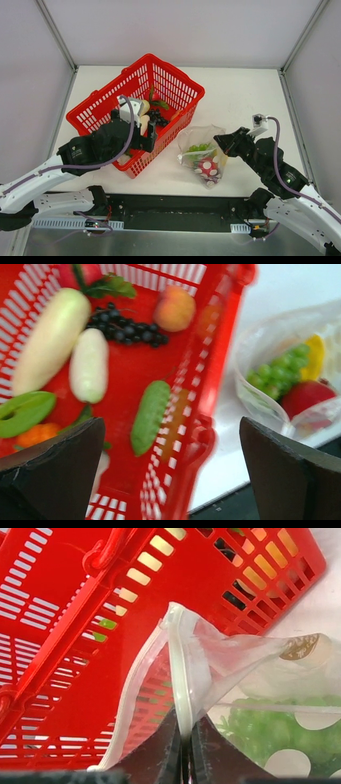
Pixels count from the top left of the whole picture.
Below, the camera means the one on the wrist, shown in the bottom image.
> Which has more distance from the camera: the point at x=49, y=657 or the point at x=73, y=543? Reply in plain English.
Depth comparison of the point at x=73, y=543 and the point at x=49, y=657: the farther is the point at x=73, y=543.
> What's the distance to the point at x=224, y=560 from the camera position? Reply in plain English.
The range from the camera to the point at x=224, y=560 is 296 mm.
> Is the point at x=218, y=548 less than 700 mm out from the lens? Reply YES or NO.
YES
